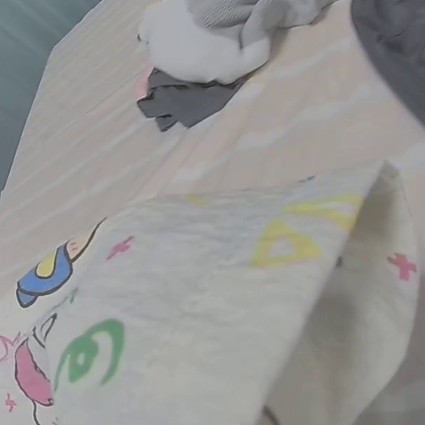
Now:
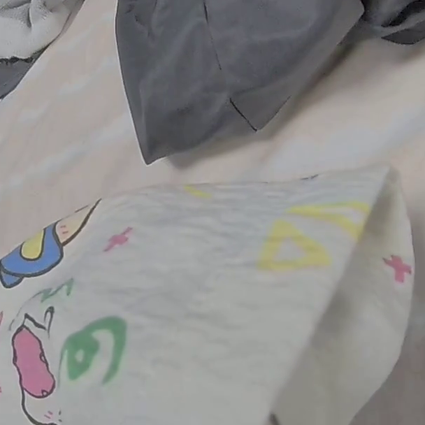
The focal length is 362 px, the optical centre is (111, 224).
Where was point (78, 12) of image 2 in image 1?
[286, 41]
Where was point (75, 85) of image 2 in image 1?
[326, 111]
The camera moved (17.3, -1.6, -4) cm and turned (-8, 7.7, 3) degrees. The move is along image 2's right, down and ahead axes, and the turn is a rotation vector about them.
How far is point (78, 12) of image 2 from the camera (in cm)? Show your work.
In image 1: (286, 41)
Lens distortion: too large to triangulate
Estimated depth ≈ 37.7 cm
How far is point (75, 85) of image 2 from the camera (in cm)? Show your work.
In image 1: (326, 111)
Lens distortion: too large to triangulate
Estimated depth ≈ 32.0 cm
